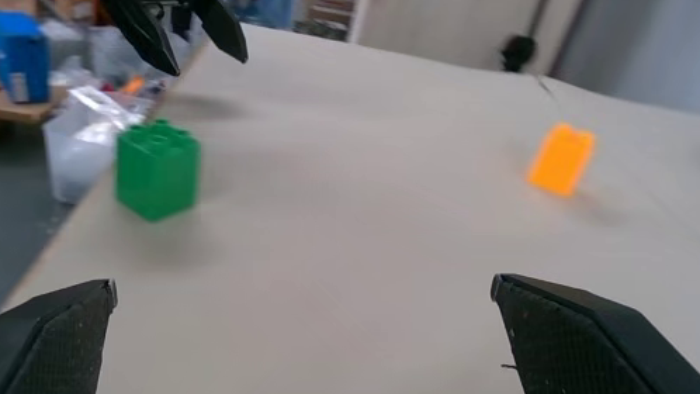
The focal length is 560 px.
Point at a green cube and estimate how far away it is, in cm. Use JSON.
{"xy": [158, 156], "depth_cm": 27.4}
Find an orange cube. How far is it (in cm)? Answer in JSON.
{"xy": [564, 156], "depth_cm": 40.5}
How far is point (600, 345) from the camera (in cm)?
7.2
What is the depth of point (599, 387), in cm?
7.1
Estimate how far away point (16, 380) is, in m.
0.064
